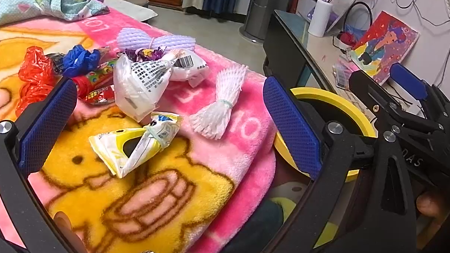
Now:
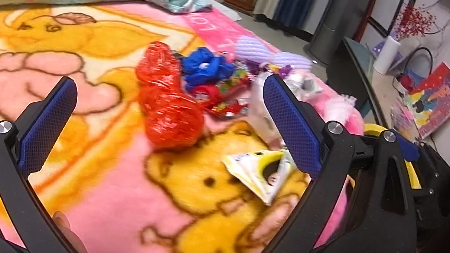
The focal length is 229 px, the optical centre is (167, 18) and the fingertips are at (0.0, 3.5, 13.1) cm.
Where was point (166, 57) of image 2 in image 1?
[39, 58]
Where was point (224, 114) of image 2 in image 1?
[97, 100]
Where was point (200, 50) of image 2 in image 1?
[74, 48]
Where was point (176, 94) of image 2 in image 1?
[40, 86]
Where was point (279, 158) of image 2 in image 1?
[141, 134]
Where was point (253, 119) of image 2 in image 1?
[118, 101]
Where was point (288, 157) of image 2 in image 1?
[152, 133]
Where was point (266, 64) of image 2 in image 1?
[141, 50]
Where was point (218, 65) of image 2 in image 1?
[84, 58]
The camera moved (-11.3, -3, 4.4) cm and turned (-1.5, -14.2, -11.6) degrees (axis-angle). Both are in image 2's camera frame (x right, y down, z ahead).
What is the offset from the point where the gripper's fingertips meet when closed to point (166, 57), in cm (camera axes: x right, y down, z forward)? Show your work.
In image 1: (39, 58)
Lens distortion: too large to triangulate
Depth: about 28.1 cm
Right of the camera = (x - centre x) * depth / focal length = (166 - 167) * 28.1 / 229 = -0.1 cm
Down from the camera = (y - centre y) * depth / focal length = (57 - 18) * 28.1 / 229 = 4.8 cm
Offset = (right, down, depth) - fingertips = (-0.1, 4.8, 28.1) - (0.0, 3.5, 13.1) = (-0.1, 1.3, 15.0) cm
Between the fingers? no
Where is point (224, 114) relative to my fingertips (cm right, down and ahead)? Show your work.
In image 1: (97, 100)
Lens distortion: too large to triangulate
Depth: about 26.0 cm
Right of the camera: about 7.1 cm
Down from the camera: about 11.9 cm
Offset = (right, down, depth) - fingertips = (7.1, 11.9, 26.0) - (0.0, 3.5, 13.1) = (7.1, 8.4, 12.9) cm
Between the fingers? no
